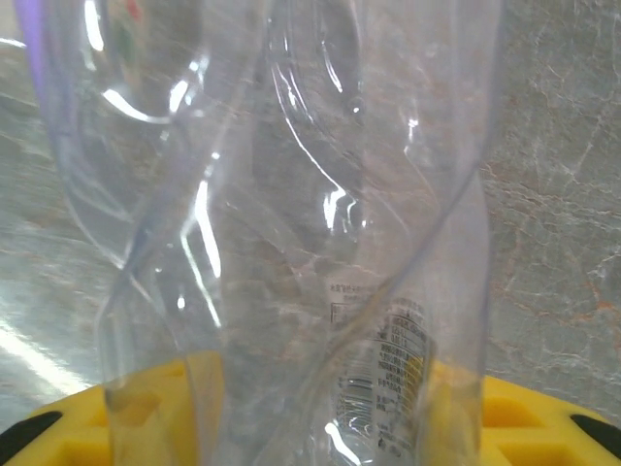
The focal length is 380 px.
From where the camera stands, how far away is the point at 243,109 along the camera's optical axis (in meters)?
0.19

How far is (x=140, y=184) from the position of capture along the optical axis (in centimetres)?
19.1

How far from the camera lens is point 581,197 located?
0.22 meters

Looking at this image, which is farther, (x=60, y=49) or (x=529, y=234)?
(x=529, y=234)

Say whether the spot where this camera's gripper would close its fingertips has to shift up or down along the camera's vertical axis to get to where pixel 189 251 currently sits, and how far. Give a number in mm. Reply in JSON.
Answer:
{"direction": "up", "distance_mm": 24}

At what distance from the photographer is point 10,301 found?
0.611ft

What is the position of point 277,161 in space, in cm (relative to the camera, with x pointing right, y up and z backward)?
(-1.9, 3.5, -19.5)

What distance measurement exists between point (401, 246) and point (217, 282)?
9.8cm

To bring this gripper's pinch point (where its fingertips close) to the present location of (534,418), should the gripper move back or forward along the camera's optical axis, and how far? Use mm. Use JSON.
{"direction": "back", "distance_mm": 31}

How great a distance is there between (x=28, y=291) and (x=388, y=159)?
194 mm

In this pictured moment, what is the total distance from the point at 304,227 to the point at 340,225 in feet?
0.06

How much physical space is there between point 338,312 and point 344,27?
0.490ft

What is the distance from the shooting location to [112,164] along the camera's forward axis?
7.50 inches

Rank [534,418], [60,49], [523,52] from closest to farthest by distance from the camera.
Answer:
[534,418] < [60,49] < [523,52]

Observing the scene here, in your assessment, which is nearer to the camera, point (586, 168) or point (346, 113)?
point (346, 113)

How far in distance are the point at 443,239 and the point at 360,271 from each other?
51mm

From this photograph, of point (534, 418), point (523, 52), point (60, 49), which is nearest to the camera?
point (534, 418)

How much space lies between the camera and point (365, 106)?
0.649 feet

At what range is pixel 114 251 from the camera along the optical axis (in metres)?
0.19

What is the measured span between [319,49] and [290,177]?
0.224 feet

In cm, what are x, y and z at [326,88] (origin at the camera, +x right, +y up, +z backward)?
(0.6, 7.3, -19.6)

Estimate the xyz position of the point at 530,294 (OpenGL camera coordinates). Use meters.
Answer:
(0.123, -0.037, -0.215)

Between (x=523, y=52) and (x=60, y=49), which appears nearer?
(x=60, y=49)

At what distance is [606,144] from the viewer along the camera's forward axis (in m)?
0.22

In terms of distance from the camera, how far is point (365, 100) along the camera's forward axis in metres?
0.20

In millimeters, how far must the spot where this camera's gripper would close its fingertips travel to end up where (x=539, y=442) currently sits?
50

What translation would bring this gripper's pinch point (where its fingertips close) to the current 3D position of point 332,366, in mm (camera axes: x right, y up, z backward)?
(9, -38, -109)
